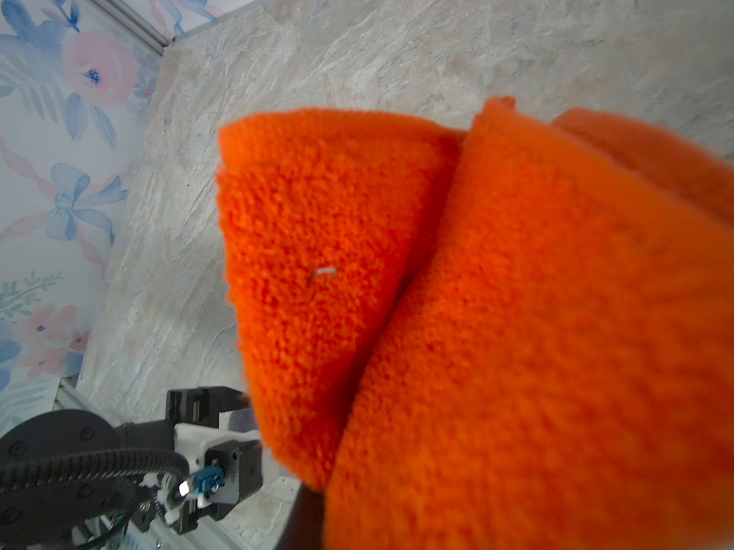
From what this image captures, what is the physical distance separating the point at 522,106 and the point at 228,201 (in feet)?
1.062

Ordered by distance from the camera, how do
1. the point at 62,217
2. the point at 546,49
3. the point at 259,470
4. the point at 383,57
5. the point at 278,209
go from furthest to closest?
the point at 62,217
the point at 383,57
the point at 546,49
the point at 259,470
the point at 278,209

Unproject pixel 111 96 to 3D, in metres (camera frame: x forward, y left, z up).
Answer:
(0.640, 0.558, 0.362)

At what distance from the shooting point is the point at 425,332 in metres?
0.064

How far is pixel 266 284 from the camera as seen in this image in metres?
0.062

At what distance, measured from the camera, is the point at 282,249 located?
6.2 centimetres

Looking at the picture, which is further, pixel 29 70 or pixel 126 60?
pixel 126 60

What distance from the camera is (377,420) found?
62 mm

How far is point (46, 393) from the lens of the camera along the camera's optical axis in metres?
0.604

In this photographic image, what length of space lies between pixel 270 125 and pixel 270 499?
39.5cm

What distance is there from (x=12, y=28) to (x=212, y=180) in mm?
455

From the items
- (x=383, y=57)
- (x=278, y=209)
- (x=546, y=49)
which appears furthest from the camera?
(x=383, y=57)

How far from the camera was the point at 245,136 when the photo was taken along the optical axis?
0.062 m

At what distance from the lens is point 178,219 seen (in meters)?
0.524

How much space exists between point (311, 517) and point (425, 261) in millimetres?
55

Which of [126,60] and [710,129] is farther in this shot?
[126,60]

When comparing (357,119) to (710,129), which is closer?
(357,119)

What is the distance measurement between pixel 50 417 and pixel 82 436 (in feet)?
0.064

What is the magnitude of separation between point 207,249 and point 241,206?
47.1 centimetres

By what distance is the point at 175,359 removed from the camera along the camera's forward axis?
0.461 meters

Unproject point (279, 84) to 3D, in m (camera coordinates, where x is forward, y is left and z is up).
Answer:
(0.461, 0.134, 0.270)

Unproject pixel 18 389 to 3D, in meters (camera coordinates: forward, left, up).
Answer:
(0.568, 0.687, -0.211)

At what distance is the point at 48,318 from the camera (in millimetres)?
591
